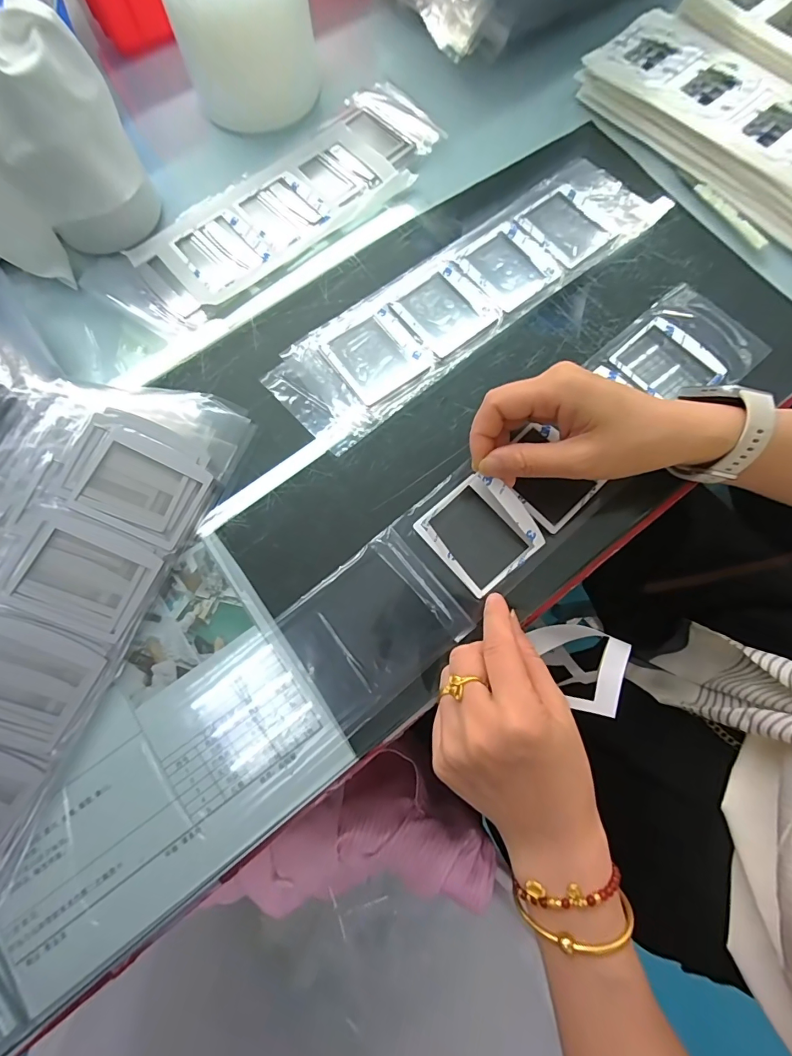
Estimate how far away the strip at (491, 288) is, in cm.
33.8
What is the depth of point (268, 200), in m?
0.355
